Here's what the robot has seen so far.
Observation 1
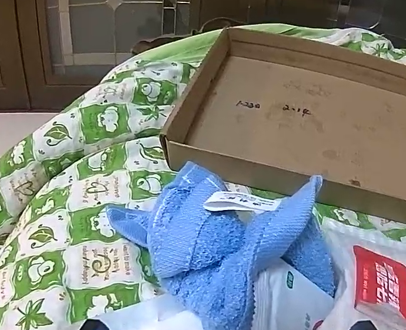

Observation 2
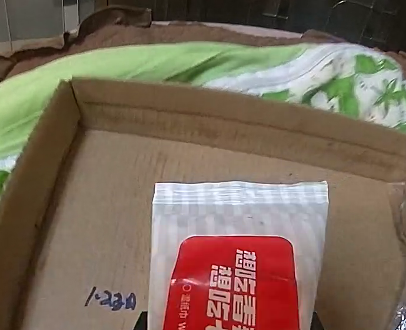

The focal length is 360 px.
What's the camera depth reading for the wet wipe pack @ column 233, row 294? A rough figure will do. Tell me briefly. Approximately 10 centimetres.
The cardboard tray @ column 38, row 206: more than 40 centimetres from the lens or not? No.
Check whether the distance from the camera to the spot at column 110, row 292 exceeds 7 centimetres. Yes.
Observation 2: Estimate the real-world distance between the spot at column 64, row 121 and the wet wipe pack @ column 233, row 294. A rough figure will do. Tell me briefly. Estimated: 13 centimetres.
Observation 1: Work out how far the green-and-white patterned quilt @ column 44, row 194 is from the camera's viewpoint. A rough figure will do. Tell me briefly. I'd say 29 centimetres.
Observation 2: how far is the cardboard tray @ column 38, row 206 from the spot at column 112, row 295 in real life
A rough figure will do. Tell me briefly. I'd say 6 centimetres.
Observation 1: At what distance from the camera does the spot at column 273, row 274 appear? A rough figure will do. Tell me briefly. Depth: 16 centimetres.
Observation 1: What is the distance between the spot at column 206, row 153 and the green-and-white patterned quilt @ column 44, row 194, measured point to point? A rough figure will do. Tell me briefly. roughly 14 centimetres
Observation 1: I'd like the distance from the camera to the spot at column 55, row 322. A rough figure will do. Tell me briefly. Roughly 18 centimetres from the viewpoint.
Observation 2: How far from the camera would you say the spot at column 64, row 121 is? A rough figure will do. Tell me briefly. It's about 18 centimetres away.
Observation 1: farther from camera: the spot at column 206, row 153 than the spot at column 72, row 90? No.
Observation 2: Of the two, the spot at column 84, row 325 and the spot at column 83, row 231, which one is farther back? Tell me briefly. The spot at column 83, row 231, I'd say.
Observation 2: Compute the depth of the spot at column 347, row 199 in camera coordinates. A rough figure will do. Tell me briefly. Maybe 19 centimetres.
